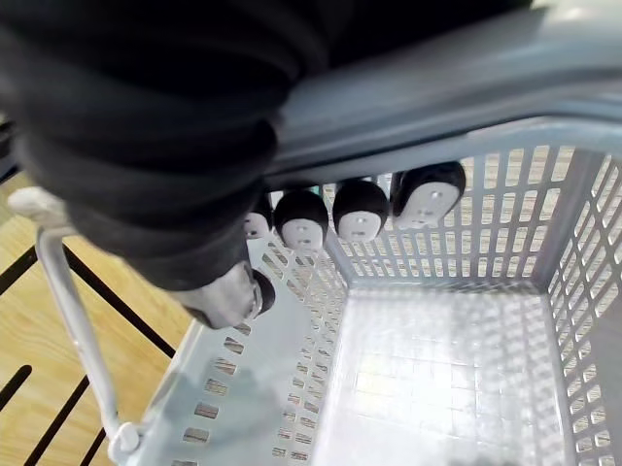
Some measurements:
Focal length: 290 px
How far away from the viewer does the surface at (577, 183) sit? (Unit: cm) 20.1 cm
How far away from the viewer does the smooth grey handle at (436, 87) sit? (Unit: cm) 5.5 cm
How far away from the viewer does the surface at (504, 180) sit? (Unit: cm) 21.4 cm
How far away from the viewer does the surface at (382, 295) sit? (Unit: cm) 34.9 cm
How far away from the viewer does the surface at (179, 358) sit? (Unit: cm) 16.6 cm
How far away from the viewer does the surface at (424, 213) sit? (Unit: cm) 8.4 cm
